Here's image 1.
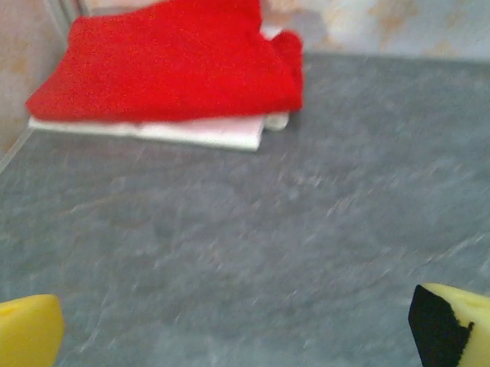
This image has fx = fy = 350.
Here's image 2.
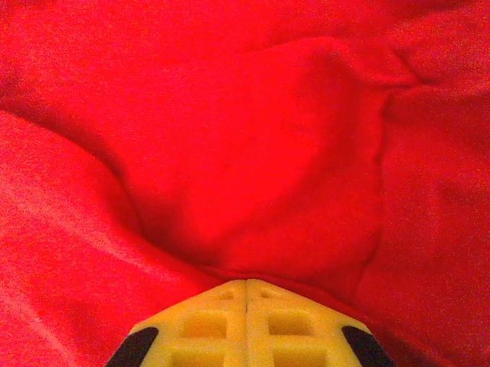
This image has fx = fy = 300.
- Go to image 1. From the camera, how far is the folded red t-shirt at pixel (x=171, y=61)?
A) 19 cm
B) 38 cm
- B) 38 cm
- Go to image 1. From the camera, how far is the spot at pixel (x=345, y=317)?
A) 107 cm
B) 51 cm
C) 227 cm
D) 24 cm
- D) 24 cm
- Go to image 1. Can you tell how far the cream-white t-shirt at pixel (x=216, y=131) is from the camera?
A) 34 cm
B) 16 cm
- A) 34 cm
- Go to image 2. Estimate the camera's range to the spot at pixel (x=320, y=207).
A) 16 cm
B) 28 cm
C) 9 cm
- C) 9 cm
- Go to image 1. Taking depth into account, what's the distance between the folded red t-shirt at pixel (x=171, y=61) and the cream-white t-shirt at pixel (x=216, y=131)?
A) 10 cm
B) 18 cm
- A) 10 cm
